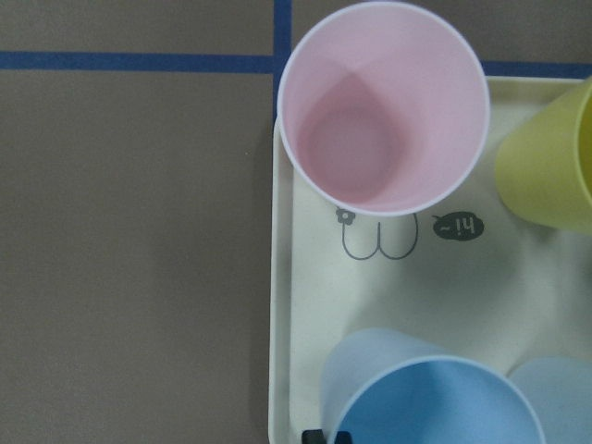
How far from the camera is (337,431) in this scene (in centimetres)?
16.0

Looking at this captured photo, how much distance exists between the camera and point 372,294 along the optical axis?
23.7 centimetres

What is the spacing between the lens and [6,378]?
0.766ft

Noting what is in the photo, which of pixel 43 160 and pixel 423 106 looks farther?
pixel 43 160

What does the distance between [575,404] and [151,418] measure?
207 millimetres

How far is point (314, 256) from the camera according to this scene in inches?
9.29

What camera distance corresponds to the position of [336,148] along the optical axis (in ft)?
0.770

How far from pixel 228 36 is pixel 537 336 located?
24.0 cm

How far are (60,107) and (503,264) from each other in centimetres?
26.0

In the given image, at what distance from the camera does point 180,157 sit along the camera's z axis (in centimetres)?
23.7

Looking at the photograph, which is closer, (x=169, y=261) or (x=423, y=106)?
(x=423, y=106)

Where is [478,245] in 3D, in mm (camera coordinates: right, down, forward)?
(102, 12, 239)

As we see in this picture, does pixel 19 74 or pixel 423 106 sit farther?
pixel 19 74

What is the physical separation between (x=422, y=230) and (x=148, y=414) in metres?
0.182

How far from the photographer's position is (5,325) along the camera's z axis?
0.766ft

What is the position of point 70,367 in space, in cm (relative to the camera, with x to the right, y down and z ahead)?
(-12.3, 7.9, 23.4)

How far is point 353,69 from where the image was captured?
20.1 centimetres

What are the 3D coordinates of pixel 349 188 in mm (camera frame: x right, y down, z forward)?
(29, -19, 234)

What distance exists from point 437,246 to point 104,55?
0.696 ft

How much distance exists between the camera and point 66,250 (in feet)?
0.770

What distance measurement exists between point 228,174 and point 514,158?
14.8 cm
